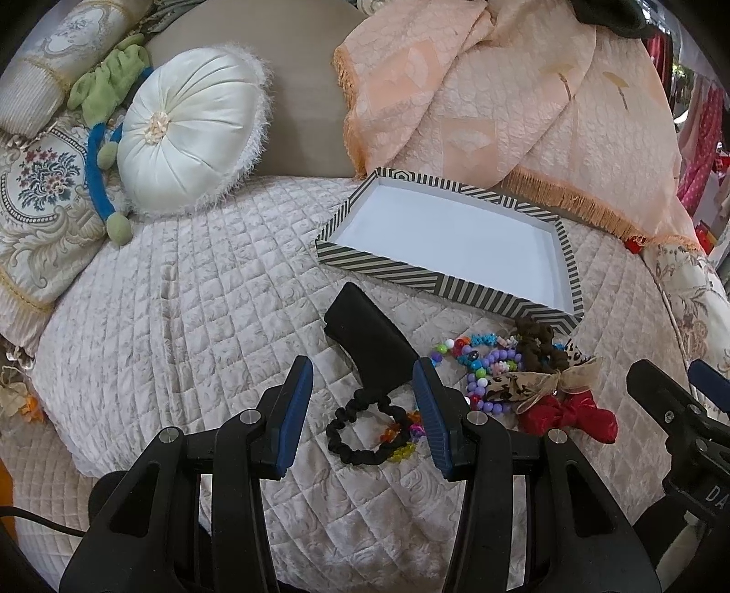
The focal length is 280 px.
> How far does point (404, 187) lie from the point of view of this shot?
That's 454 mm.
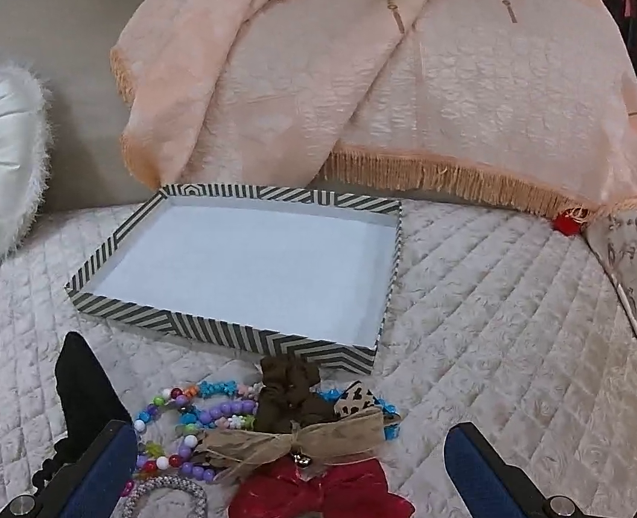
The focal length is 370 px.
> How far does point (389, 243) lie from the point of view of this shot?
That's 428 mm.
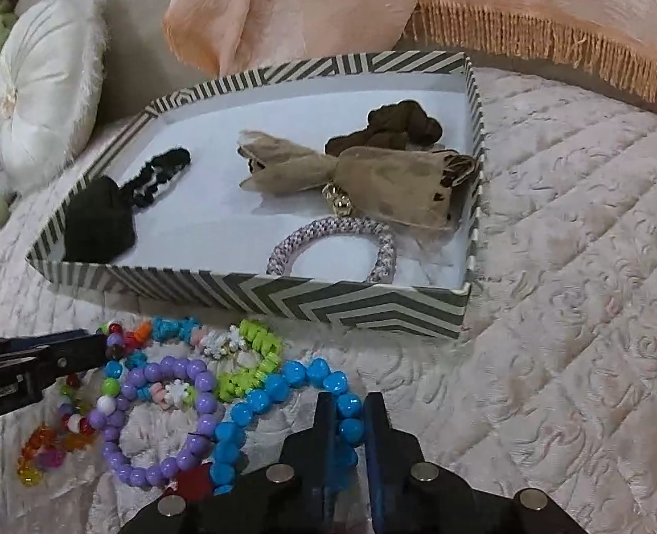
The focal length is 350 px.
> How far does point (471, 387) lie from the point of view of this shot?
That's 118 mm.
